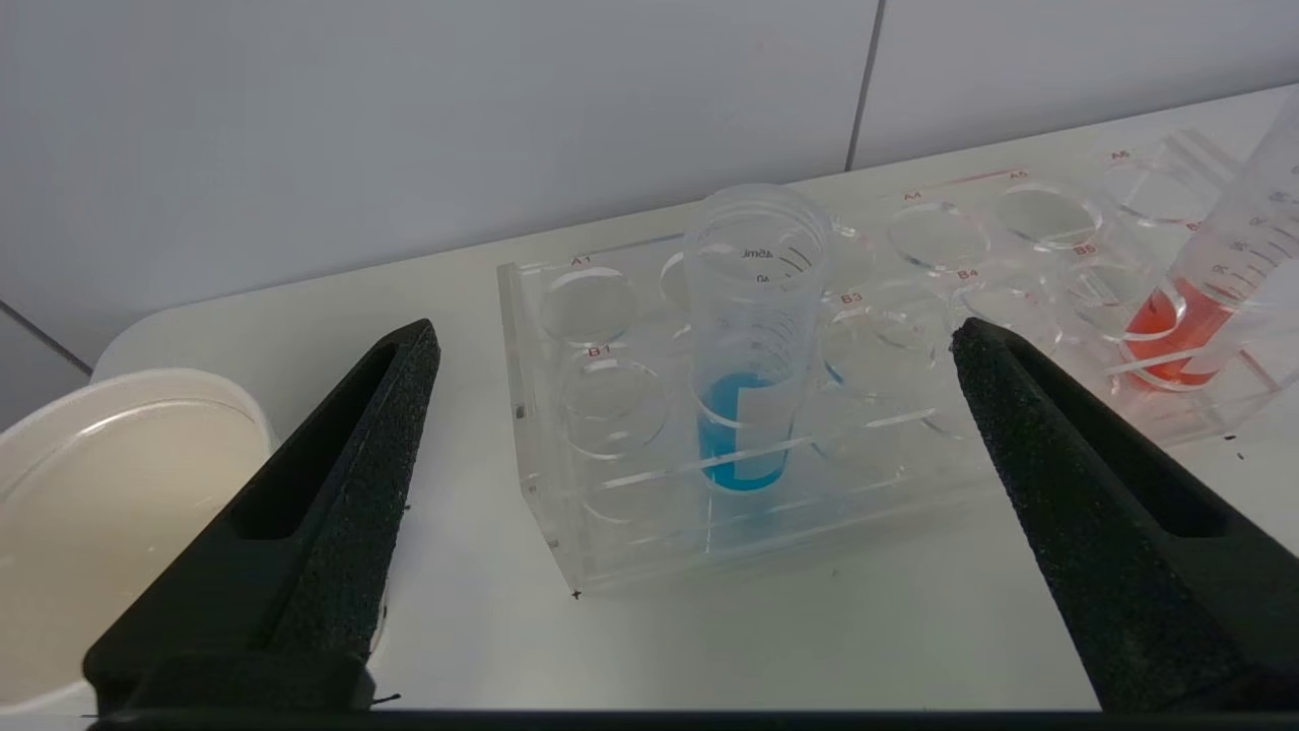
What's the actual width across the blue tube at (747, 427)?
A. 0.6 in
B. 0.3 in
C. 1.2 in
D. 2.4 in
C
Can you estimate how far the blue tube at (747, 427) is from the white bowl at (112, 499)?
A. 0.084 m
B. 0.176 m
B
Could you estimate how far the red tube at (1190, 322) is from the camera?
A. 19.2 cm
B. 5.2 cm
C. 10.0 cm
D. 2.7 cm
A
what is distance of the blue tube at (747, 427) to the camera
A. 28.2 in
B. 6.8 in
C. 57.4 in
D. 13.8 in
B
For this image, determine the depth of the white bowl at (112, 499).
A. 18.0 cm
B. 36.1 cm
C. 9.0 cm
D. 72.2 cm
A
